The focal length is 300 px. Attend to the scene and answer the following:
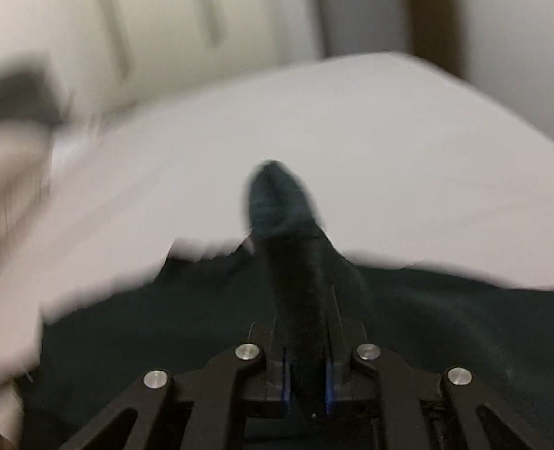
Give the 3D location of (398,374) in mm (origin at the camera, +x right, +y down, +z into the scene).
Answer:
(31, 40, 69)

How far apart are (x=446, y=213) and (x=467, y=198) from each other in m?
0.032

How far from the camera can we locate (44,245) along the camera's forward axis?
0.496 meters

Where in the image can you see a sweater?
[288, 228]

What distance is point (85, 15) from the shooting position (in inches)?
52.85

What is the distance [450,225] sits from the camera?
0.247 m

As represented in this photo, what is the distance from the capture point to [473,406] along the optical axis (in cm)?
5.2

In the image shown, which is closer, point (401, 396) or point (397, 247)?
point (401, 396)

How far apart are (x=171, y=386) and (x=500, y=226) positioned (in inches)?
10.88

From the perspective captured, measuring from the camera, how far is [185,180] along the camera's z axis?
494 mm

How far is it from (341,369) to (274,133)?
1.643 ft

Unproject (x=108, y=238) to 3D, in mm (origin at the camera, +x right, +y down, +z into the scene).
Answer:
(-273, 23, 435)

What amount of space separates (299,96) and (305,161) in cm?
32.8

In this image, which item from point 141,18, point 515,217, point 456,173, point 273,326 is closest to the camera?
point 273,326

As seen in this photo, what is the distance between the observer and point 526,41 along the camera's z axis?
2.894 ft

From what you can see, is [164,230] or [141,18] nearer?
[164,230]

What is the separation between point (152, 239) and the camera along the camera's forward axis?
393 mm

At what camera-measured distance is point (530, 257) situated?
185mm
